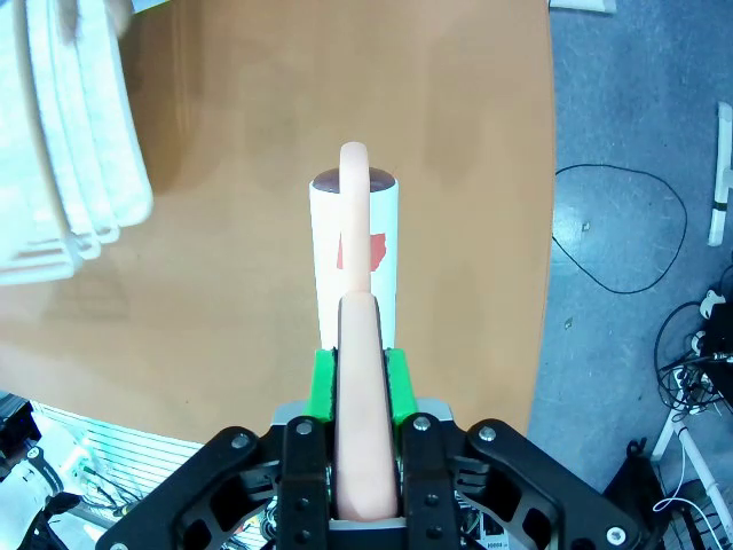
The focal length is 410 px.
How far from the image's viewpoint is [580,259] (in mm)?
1226

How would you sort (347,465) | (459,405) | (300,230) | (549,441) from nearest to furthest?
1. (347,465)
2. (300,230)
3. (459,405)
4. (549,441)

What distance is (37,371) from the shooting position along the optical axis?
607 millimetres

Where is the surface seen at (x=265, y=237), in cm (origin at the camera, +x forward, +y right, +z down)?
(43.5, -11.0, -4.8)

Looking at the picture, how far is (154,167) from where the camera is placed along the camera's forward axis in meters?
0.42

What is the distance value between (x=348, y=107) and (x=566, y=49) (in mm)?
999

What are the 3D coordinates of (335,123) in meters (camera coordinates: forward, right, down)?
(0.380, -0.031, -0.154)

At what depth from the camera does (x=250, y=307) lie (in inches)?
18.47

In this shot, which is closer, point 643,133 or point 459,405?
point 459,405

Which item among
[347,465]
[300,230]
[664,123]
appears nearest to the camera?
[347,465]

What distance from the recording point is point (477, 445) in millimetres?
100

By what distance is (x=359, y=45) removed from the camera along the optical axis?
34.9cm

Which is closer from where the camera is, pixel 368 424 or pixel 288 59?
pixel 368 424

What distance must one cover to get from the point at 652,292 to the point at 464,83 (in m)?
1.28

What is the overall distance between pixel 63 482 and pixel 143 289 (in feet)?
2.24

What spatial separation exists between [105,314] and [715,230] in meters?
1.70

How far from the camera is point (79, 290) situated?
0.51m

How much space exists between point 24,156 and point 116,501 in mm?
982

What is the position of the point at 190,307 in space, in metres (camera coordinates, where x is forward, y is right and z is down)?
(0.483, -0.220, 0.032)

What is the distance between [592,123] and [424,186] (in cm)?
99.6

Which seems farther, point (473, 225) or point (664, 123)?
point (664, 123)

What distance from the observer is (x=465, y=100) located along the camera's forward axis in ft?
1.17

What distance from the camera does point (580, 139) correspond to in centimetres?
108.6
